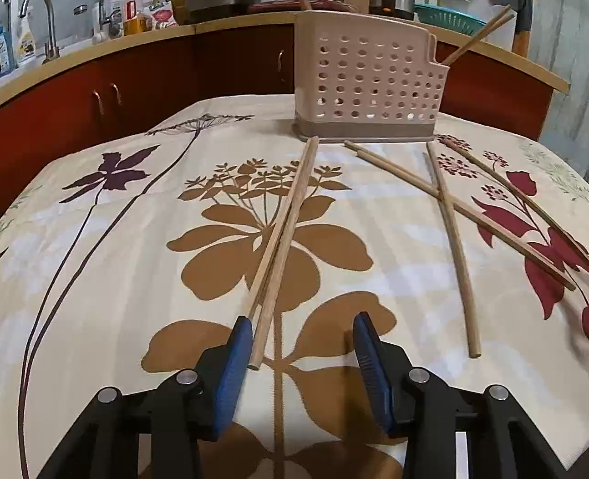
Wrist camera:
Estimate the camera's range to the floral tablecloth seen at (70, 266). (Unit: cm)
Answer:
The depth is 16.1 cm.
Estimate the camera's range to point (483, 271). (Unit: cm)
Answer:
The depth is 16.0 cm.
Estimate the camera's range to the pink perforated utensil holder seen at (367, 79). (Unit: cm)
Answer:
The depth is 25.1 cm.
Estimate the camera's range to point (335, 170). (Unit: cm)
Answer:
The depth is 24.8 cm.
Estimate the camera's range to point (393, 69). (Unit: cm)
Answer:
The depth is 24.8 cm.
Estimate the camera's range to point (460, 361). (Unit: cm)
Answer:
The depth is 11.5 cm.
